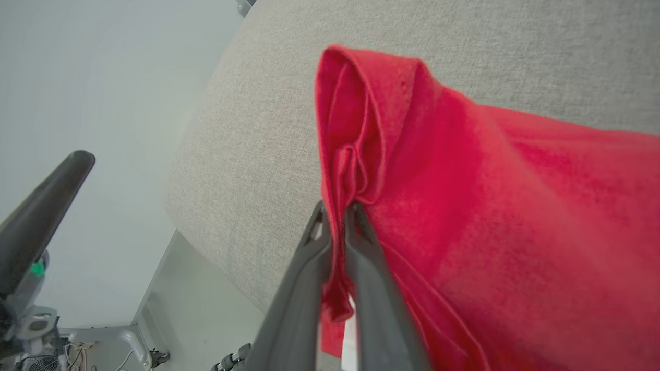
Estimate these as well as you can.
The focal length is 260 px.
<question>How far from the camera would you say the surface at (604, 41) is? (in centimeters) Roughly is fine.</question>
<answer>The surface at (604, 41) sits about 13 cm away.</answer>
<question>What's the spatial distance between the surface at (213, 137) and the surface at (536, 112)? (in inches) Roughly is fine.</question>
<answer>Estimated: 13 in.</answer>
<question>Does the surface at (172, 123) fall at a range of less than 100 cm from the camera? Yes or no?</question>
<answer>yes</answer>
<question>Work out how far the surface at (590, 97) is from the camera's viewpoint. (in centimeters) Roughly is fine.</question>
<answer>I'd say 13 cm.</answer>
